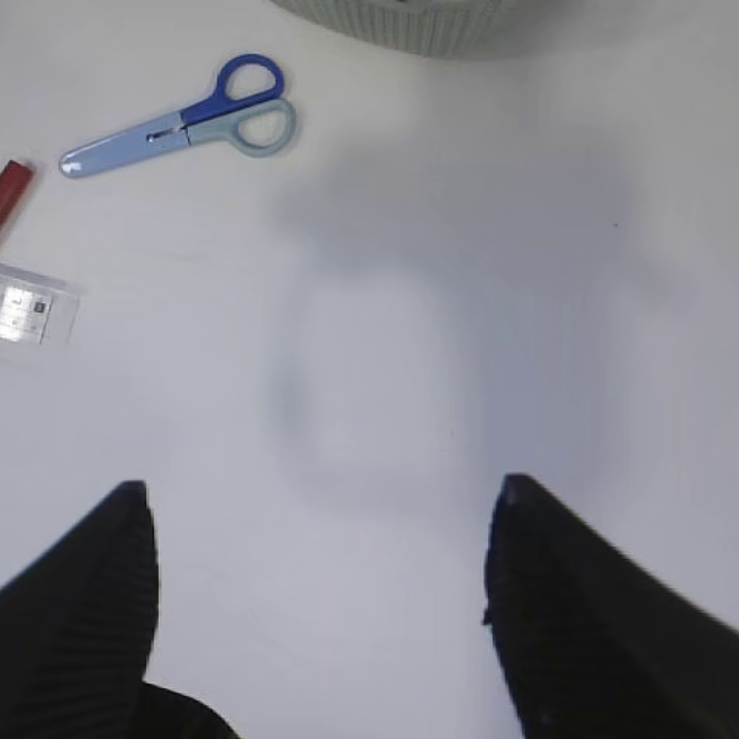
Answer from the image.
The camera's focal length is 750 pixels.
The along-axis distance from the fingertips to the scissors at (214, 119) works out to 0.296 metres.
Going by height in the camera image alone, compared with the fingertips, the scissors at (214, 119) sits higher.
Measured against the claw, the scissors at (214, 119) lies left.
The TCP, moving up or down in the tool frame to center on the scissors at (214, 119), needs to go 0.016 metres up.
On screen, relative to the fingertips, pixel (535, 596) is lower.
